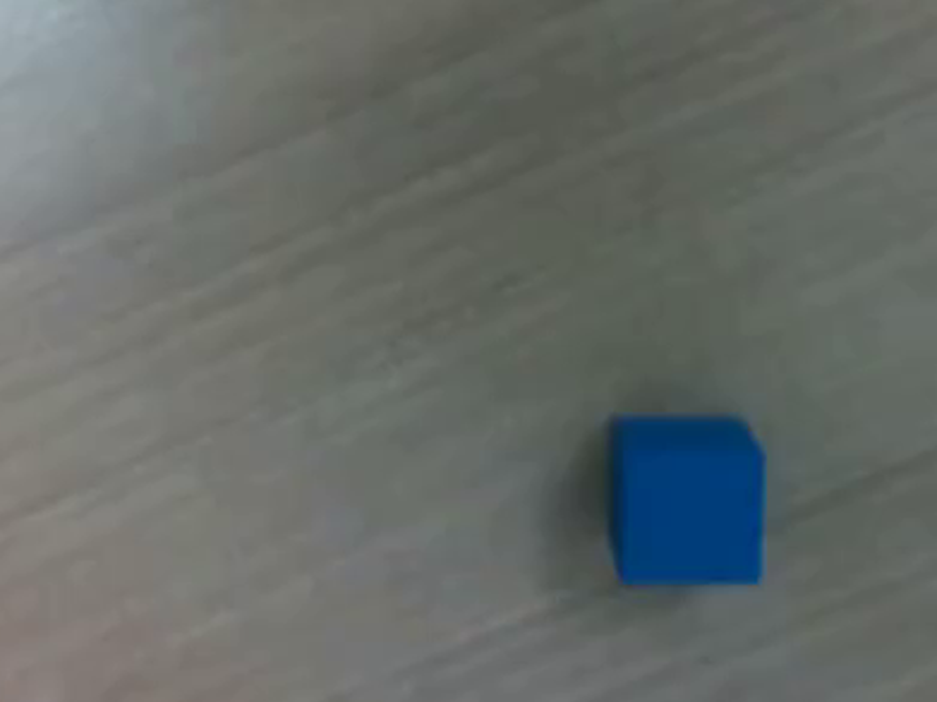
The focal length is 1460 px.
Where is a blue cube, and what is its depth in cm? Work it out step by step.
Position in the image: (686, 475)
Edges: (687, 418), (687, 583)
Apparent size = 583 - 418 = 165 px
Actual size ≈ 3.2 cm
Distance from the camera = focal length * actual size / apparent size = 1460 * 3.2 / 165 = 28.3 cm
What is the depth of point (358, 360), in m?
0.280
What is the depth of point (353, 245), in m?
0.276
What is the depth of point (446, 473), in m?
0.285
